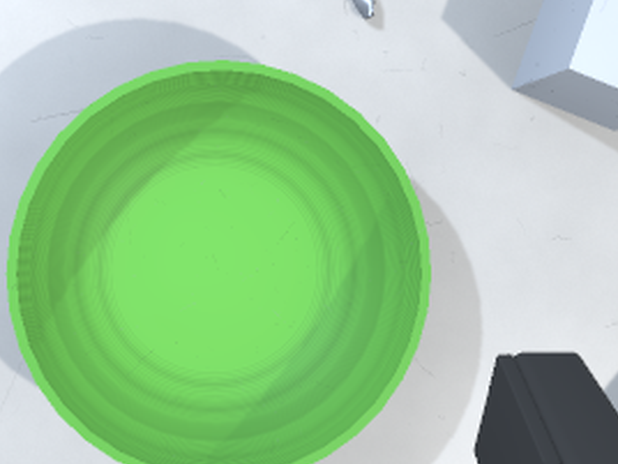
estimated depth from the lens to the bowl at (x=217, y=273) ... 28.2 cm
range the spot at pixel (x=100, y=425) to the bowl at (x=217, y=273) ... 6.4 cm
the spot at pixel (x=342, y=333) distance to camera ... 28.2 cm
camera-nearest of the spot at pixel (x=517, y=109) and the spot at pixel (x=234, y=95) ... The spot at pixel (x=234, y=95)
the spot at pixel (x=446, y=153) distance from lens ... 30.1 cm
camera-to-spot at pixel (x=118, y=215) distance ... 27.4 cm
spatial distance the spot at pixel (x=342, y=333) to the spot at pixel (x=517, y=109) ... 10.2 cm
